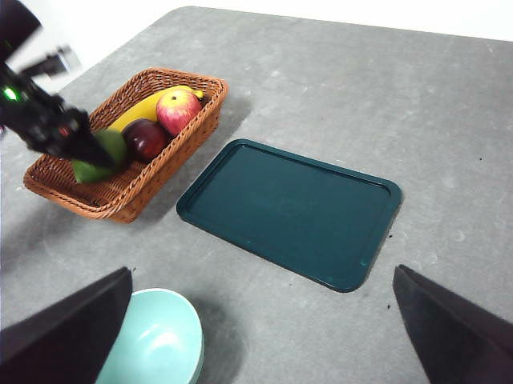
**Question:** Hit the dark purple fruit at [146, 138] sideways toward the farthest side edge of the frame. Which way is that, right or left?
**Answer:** Right.

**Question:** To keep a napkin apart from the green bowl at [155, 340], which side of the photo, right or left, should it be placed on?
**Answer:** Right.

